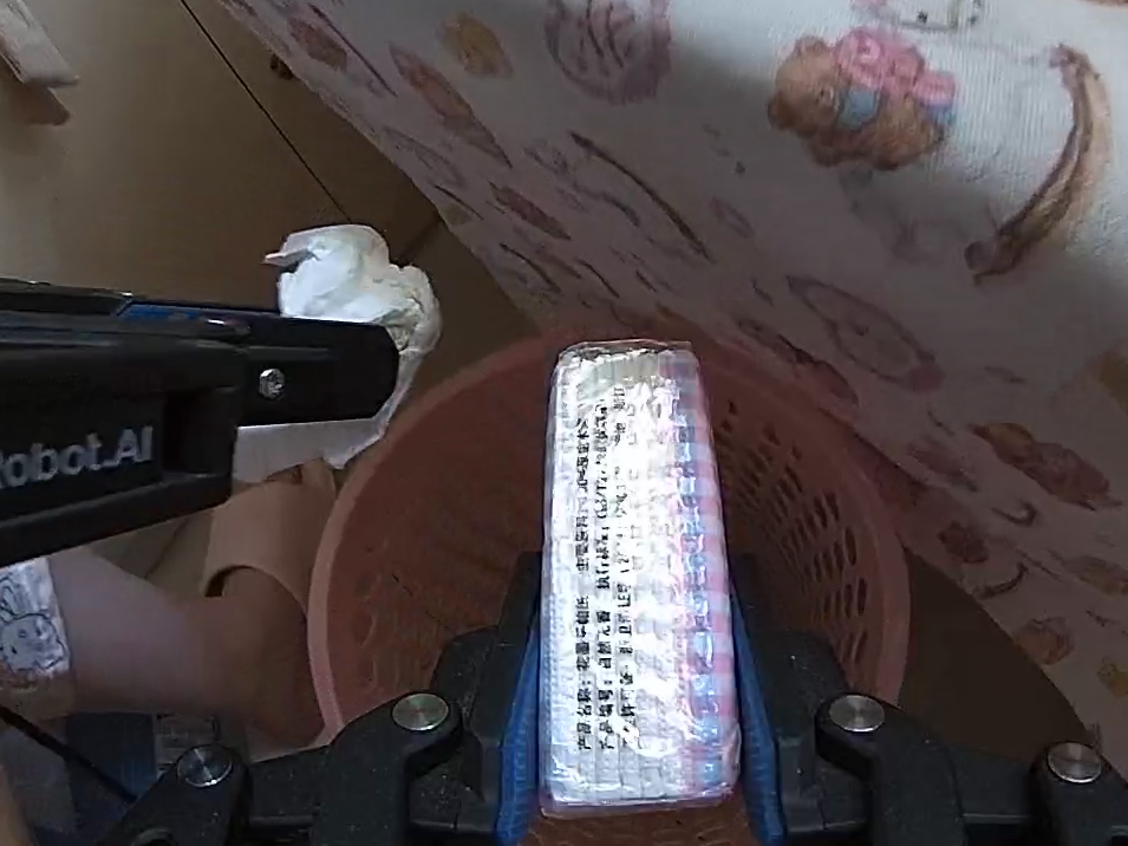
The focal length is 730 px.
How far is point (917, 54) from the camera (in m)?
0.084
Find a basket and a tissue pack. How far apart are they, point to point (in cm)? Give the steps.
Basket: at (432, 521), depth: about 34.7 cm
Tissue pack: at (636, 580), depth: about 9.8 cm
Gap in the image plane: about 10.9 cm
Depth gap = 34.7 - 9.8 = 24.9 cm
Total distance = sqrt(gap in the image plane^2 + depth gap^2) = sqrt(10.9^2 + 24.9^2) = 27.2 cm
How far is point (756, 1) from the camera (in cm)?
9.2
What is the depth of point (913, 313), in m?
0.108
